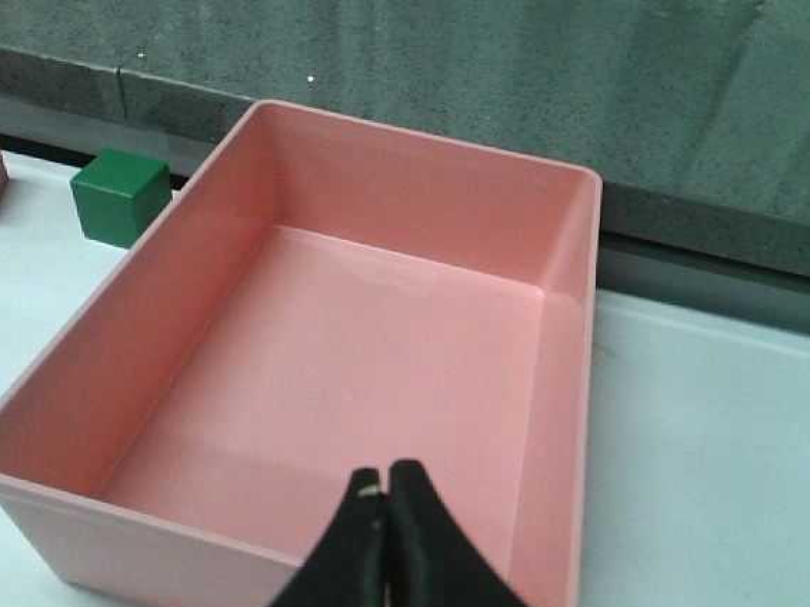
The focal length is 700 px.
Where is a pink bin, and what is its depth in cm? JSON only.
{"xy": [360, 293], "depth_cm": 50.8}
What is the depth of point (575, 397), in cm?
34.4
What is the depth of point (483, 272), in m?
0.538
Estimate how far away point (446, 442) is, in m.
0.422
